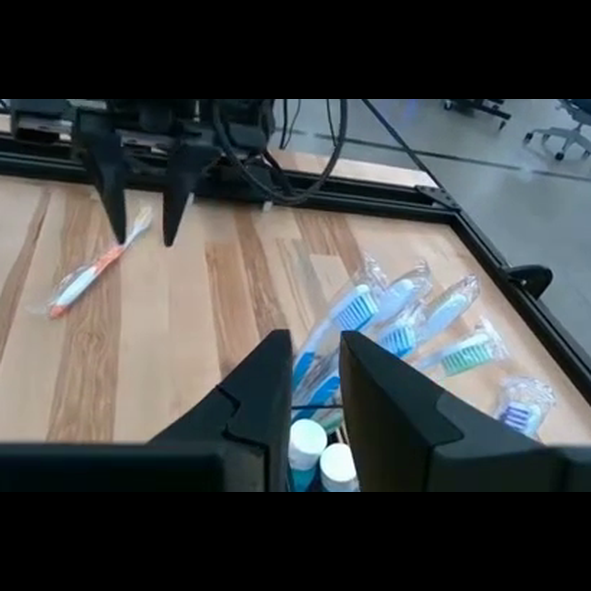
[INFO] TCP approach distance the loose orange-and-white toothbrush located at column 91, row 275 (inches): 12.9
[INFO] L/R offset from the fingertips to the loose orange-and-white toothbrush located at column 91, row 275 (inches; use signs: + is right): -7.3
